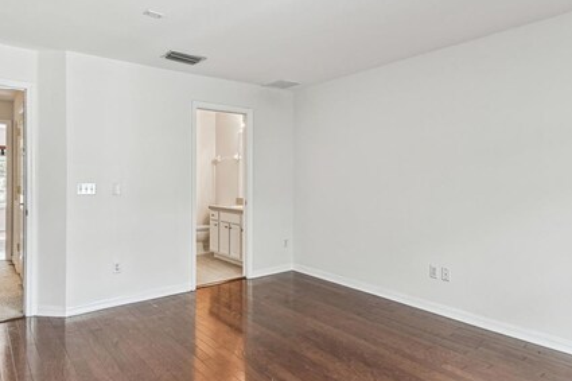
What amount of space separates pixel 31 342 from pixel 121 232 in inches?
50.7

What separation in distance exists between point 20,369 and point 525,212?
158 inches

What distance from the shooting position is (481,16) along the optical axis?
3146 millimetres

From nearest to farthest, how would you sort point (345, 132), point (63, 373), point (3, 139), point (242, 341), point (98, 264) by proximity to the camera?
point (63, 373) → point (242, 341) → point (98, 264) → point (345, 132) → point (3, 139)

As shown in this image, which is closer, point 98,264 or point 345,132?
point 98,264

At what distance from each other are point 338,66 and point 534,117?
1990 mm

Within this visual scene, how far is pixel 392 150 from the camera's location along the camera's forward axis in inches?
177

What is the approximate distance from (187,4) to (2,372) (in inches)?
112

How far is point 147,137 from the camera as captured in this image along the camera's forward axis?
14.3 feet

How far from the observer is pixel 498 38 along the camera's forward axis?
3551mm

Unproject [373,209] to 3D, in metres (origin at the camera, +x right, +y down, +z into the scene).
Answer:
(0.99, 0.21, 4.70)

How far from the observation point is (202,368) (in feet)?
9.48

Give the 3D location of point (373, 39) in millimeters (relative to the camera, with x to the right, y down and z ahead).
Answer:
(780, -1355, 3618)

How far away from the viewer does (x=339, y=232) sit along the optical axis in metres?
5.11

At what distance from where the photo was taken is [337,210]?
514 cm

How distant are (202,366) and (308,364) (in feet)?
2.48

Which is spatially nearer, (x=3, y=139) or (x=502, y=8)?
(x=502, y=8)

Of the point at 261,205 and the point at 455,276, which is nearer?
the point at 455,276

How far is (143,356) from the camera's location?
3063 millimetres

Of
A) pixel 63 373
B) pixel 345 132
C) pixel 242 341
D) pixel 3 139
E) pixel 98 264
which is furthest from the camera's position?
pixel 3 139

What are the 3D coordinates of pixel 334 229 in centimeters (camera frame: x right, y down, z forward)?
(60, 48, 518)

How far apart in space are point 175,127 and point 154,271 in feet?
5.34

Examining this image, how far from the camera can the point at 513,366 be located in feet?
9.88
